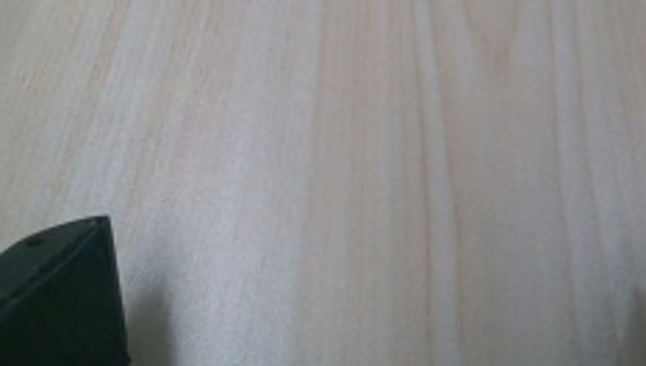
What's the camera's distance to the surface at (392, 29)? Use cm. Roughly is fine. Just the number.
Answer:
13
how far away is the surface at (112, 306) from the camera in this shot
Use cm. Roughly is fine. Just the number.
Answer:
8
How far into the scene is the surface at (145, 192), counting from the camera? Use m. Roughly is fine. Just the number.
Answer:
0.11
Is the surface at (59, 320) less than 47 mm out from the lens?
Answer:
nope
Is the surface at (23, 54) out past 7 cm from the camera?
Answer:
yep
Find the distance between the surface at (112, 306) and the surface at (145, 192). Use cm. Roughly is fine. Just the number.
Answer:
3
